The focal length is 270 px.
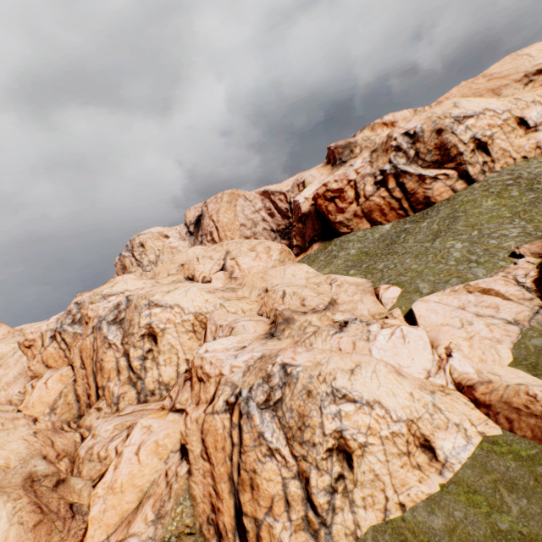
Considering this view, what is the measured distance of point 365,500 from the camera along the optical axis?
13.0 metres

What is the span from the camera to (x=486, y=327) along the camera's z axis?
20.2 metres

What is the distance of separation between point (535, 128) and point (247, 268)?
51925 millimetres

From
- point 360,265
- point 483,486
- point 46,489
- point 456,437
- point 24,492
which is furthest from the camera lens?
point 360,265

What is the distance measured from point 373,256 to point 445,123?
24131mm

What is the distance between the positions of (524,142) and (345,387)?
52138mm

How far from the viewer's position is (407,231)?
4059 cm

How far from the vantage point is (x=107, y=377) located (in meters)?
32.2

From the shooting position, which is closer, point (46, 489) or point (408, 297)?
point (46, 489)

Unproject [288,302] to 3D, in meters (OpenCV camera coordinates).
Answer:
(2.02, 3.70, 31.61)

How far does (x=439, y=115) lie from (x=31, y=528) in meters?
62.4

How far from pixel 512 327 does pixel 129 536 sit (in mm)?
28615

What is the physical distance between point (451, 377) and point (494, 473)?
5.59 m

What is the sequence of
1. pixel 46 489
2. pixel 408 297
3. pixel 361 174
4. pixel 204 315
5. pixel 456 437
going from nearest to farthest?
1. pixel 456 437
2. pixel 46 489
3. pixel 408 297
4. pixel 204 315
5. pixel 361 174

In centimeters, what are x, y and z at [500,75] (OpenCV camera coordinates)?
(4438, -3768, 5231)

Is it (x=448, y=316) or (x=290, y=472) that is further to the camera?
(x=448, y=316)

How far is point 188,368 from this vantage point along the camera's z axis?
24219 millimetres

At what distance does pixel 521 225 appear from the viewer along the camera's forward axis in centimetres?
2881

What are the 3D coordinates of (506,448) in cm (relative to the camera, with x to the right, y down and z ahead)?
(1148, 864, 1320)

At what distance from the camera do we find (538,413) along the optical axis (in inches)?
516

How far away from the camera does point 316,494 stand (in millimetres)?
12828

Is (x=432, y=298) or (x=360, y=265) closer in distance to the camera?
(x=432, y=298)

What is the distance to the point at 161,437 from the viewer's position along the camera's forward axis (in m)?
20.7
